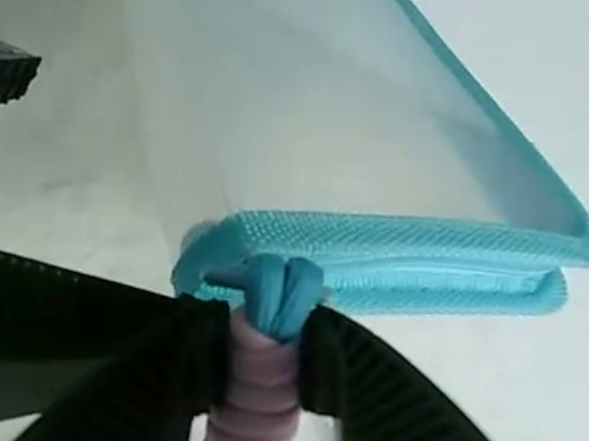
Query: Compute the depth of the surface at x=119, y=40 in camera coordinates. Answer in mm. No need to be exact. Leave out the unit.
Result: 292
Query: Range to the surface at x=442, y=144 in mm? No need to be exact. Leave out the unit.
Result: 312
Query: How far is it from the surface at x=440, y=285 over to the surface at x=482, y=252 in mm? No need to be exact. Leave out the unit.
Result: 15
Query: Report the depth value at the surface at x=341, y=56. Answer in mm. No need to be exact. Leave out the unit.
Result: 303
Query: Please report the distance between the lens and the surface at x=482, y=252. Answer in mm. No need to be exact. Leave out the unit.
Result: 191
Query: whether the surface at x=144, y=231 is farther from the viewer than the surface at x=440, y=285
Result: Yep.
